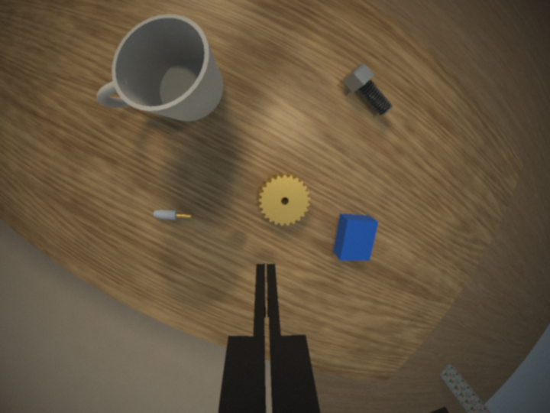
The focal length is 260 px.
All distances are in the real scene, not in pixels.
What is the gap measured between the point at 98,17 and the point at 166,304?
382 millimetres

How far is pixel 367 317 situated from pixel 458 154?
0.894 feet

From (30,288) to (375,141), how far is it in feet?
2.630

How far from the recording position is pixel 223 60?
0.779 ft

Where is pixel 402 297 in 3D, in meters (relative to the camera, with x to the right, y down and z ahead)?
(0.196, 0.138, 0.342)

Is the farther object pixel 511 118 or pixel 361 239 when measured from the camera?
pixel 511 118

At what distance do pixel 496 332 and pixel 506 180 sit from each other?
228.2 centimetres

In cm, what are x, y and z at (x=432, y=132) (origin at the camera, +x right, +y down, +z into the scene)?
(20.6, -9.6, 28.1)

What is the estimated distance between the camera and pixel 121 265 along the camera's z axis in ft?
0.926

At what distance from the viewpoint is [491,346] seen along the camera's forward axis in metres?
1.529

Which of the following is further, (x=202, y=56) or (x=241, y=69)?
(x=241, y=69)

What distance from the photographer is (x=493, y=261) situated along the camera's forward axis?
121.3 cm

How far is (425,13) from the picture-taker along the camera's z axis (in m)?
0.805

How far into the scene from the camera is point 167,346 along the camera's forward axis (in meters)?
0.559

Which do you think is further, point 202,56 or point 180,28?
point 202,56

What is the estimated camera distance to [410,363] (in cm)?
134.8

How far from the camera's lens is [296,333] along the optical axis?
33.5 cm
